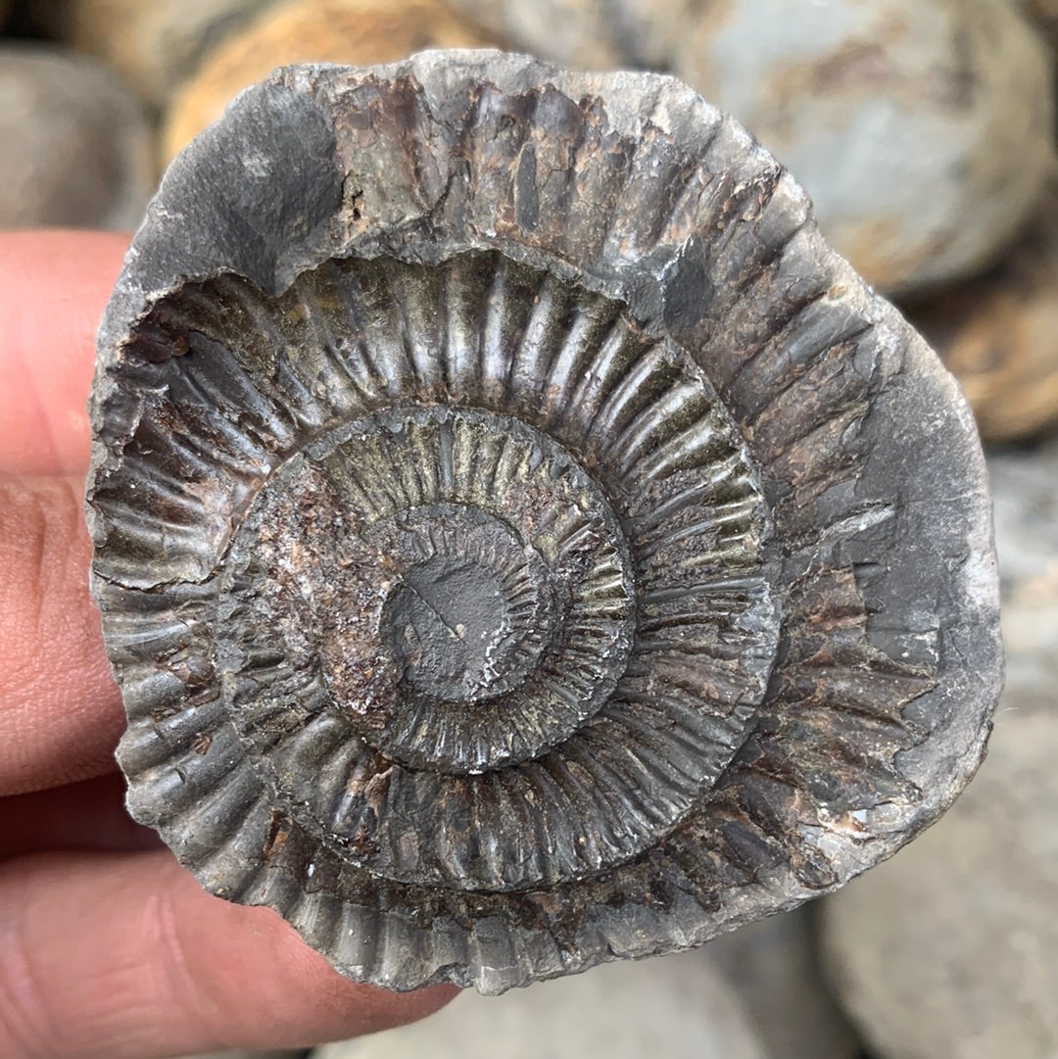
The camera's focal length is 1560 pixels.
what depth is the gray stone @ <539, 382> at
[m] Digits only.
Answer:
0.100
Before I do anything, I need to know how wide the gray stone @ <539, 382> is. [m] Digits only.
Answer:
0.058
